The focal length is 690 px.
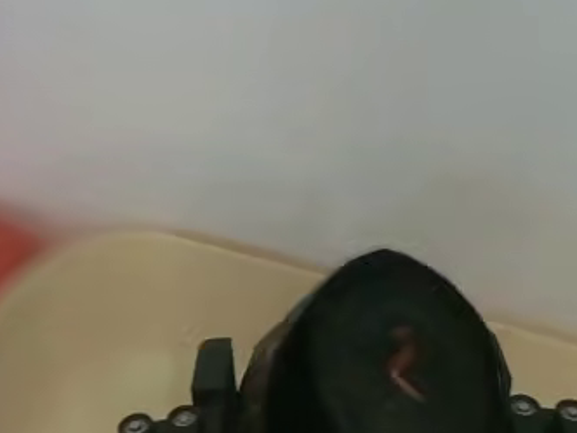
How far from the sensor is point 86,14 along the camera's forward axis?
203mm

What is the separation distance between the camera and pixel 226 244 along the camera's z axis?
26.5cm

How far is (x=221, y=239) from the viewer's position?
0.264 m

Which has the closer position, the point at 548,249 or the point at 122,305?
the point at 548,249

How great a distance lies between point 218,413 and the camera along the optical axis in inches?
5.72

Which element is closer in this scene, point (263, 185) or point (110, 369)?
point (263, 185)

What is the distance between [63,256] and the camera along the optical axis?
254 mm

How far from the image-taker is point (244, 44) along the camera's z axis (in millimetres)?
191

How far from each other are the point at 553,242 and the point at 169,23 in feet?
0.430

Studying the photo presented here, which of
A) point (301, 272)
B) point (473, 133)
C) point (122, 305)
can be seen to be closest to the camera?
point (473, 133)

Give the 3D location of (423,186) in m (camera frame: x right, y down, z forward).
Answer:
(0.041, -0.009, 0.207)

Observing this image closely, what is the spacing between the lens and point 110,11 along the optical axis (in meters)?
0.199

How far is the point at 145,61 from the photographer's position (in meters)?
0.209

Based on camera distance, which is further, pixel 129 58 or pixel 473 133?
pixel 129 58

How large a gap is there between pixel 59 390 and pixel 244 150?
0.136m

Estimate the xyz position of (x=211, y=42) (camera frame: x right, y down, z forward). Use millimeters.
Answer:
(-22, -49, 194)

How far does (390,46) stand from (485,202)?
5.9 cm

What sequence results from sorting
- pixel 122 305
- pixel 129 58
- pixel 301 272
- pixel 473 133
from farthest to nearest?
pixel 122 305
pixel 301 272
pixel 129 58
pixel 473 133

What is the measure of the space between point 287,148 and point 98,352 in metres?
0.135

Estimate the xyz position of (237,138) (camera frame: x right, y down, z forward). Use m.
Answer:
(-0.016, -0.025, 0.220)

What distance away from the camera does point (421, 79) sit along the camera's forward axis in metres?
0.178

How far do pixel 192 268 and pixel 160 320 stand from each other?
0.040 metres

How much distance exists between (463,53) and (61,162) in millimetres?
162
